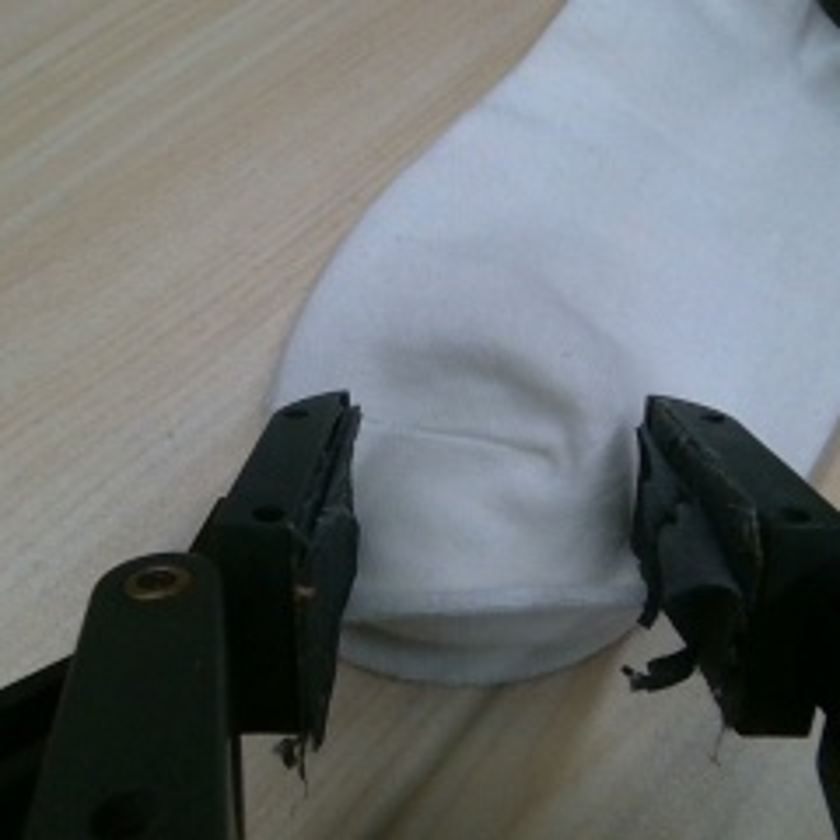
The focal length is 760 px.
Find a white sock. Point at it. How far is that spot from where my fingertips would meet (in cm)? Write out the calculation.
Where the fingertips would meet: pixel (499, 470), depth: about 11.4 cm
White sock: pixel (649, 232), depth: about 13.0 cm
Forward = object depth - fingertip depth = 13.0 - 11.4 = 1.6 cm
Right of the fingertips: about 2.7 cm
Down from the fingertips: about -4.0 cm
Distance = sqrt(forward^2 + right^2 + down^2) = sqrt(1.6^2 + 2.7^2 + (-4.0)^2) = 5.1 cm
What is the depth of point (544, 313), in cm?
10.9
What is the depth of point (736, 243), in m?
0.132
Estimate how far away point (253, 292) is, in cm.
13.1
